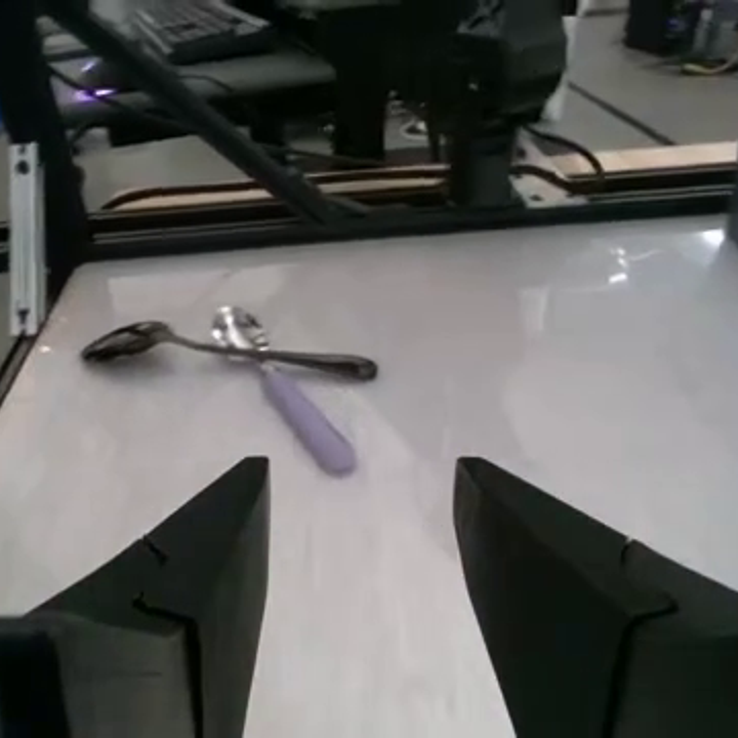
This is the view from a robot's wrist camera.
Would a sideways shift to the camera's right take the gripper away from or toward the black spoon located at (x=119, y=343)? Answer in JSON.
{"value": "away from"}
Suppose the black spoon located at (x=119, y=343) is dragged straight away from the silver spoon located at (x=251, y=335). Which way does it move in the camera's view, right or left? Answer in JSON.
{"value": "left"}
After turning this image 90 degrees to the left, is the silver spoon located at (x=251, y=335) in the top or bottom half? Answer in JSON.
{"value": "bottom"}
